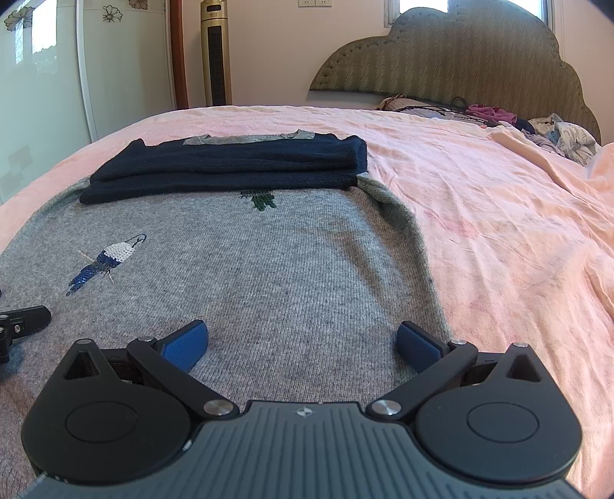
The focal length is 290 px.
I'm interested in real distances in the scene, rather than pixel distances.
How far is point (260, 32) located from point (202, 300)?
5.067ft

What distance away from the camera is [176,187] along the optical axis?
27.9 cm

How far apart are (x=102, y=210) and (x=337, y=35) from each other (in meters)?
1.436

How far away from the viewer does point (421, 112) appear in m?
0.929

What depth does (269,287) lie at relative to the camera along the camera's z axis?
17.7cm

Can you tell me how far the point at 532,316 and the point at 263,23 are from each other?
1618mm

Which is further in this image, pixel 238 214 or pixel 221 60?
pixel 221 60

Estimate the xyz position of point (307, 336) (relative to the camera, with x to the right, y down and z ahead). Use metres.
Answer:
(0.002, 0.041, 0.147)

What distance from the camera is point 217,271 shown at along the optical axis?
0.616ft

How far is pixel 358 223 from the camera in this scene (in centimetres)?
23.2

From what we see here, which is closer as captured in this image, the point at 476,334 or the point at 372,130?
the point at 476,334

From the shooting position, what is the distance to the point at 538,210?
25.3 cm

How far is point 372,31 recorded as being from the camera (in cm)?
108.3

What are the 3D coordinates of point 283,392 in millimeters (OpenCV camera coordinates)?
(-9, 62, 121)

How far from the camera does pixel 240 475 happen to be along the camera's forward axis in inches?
1.48

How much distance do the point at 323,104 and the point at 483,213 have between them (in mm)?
1368

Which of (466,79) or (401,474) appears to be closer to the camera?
(401,474)

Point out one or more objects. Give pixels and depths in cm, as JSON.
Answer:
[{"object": "sweater", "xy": [268, 269], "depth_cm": 19.0}, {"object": "pink bedsheet", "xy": [499, 230], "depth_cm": 21.6}, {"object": "sleeves", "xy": [230, 169], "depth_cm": 30.0}, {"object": "bird", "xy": [111, 259], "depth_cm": 19.4}]
